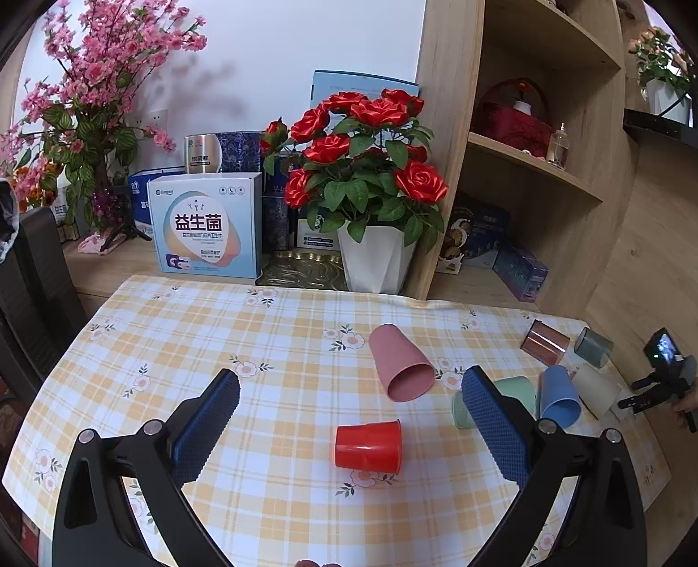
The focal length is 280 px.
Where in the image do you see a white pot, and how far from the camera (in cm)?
(376, 261), 50.8 cm

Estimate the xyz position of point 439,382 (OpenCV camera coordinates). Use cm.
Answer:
(13.7, 15.0, 38.4)

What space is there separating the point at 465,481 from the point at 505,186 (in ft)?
2.72

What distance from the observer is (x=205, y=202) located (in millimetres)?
509

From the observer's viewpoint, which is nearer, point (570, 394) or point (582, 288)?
point (570, 394)

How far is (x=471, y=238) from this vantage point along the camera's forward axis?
0.77 metres

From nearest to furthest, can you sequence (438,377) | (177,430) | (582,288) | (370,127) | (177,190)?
(177,430) → (370,127) → (438,377) → (177,190) → (582,288)

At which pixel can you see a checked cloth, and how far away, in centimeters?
[181,346], 37.2 centimeters

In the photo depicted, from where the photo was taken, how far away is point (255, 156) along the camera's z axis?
56.7 cm

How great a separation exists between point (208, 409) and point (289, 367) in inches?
12.23

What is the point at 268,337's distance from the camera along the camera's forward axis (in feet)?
1.39

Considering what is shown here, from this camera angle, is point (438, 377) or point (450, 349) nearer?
point (438, 377)

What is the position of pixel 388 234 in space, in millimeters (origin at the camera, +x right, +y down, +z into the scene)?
(67, -84, 464)

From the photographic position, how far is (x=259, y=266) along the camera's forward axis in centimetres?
62.4

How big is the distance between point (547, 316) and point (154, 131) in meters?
1.22

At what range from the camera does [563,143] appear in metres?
0.43

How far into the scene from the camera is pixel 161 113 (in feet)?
2.01

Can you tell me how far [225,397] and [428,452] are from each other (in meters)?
0.29

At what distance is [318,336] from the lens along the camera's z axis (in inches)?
17.40
